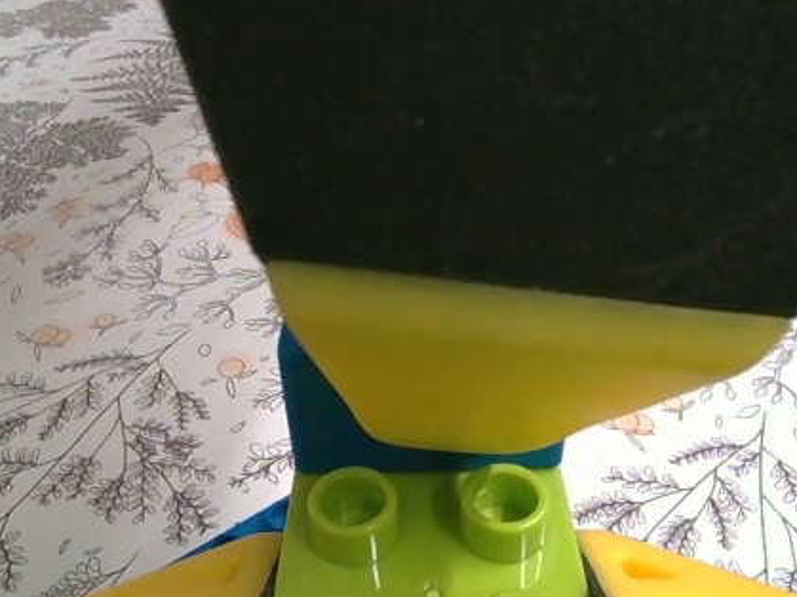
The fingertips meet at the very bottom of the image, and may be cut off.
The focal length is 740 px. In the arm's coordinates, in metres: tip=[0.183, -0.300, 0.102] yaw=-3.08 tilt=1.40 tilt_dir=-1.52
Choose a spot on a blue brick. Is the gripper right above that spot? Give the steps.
Blue brick: pixel (330, 426)
Where the gripper would land: (429, 570)
Gap right in the image: about -0.012 m
Gap up in the image: about 0.003 m
Image right, in the arm's axes = (cos(yaw), sin(yaw)) = (cos(-3.08), sin(-3.08)) = (-0.998, -0.062)
Image up, in the arm's axes = (-sin(yaw), cos(yaw)) = (0.062, -0.998)
Move = gap right * image right + gap up * image up = -0.012 * (-0.998, -0.062) + 0.003 * (0.062, -0.998) = (0.012, -0.002) m
New position = tip + move = (0.183, -0.300) + (0.012, -0.002) = (0.195, -0.302) m
Distance to move = sqrt(0.012^2 + (-0.002)^2) = 0.012 m
Lined up (within 0.02 m)? 0.012 < 0.02, so yes
